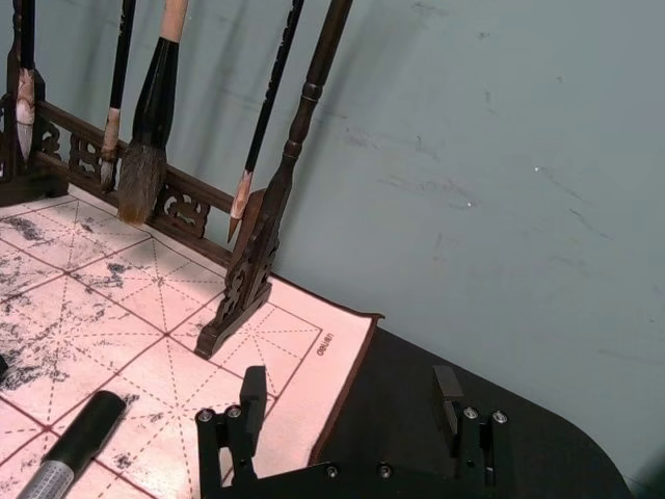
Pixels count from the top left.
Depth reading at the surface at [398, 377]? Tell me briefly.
That's 36.0 centimetres.

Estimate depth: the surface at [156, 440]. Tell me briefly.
24.0 centimetres or so.

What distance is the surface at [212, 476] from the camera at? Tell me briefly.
Around 12.0 centimetres.

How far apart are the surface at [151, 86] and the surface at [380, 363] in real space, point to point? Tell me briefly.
It's about 28.7 centimetres.

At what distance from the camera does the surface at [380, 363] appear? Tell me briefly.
Approximately 36.9 centimetres.

